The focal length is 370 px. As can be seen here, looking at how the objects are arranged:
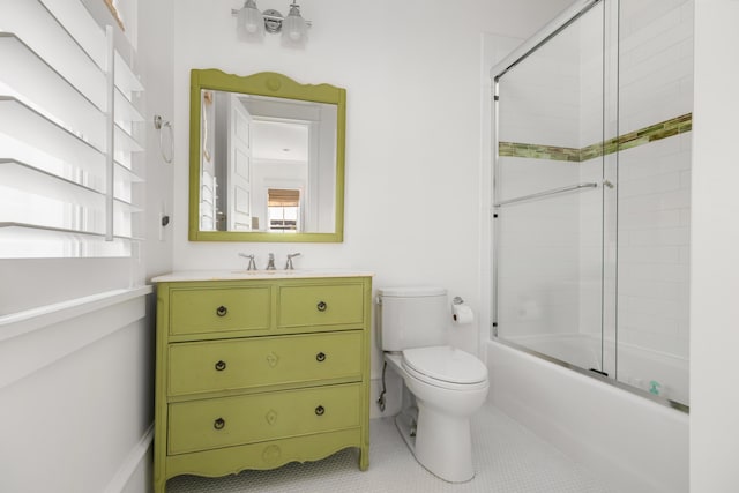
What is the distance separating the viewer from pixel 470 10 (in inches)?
96.0

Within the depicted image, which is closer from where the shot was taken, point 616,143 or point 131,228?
point 131,228

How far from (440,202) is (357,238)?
597mm

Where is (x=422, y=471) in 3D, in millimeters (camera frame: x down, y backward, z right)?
(1036, -1721, 242)

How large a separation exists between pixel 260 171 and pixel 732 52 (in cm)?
184

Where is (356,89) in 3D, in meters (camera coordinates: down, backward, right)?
(-0.93, -2.21, -0.08)

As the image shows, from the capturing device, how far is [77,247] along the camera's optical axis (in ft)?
3.52

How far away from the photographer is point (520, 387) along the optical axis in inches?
84.9

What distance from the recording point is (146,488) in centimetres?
148

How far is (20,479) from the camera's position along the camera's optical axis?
761mm

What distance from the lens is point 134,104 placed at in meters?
1.36

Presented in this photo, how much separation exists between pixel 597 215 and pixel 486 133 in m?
0.85

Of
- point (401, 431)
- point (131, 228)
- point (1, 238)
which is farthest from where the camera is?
point (401, 431)

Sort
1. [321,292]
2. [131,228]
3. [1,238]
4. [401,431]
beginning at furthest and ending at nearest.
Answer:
[401,431]
[321,292]
[131,228]
[1,238]

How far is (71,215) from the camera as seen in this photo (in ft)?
3.56

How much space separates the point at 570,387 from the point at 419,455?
2.63ft

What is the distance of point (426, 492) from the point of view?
5.15 ft

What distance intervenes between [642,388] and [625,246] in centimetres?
83

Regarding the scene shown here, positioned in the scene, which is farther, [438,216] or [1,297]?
[438,216]

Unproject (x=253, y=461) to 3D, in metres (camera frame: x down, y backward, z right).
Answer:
(0.90, -1.57, -0.49)

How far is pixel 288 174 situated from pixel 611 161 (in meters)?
1.90

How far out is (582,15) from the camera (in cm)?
197

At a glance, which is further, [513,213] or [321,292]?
[513,213]
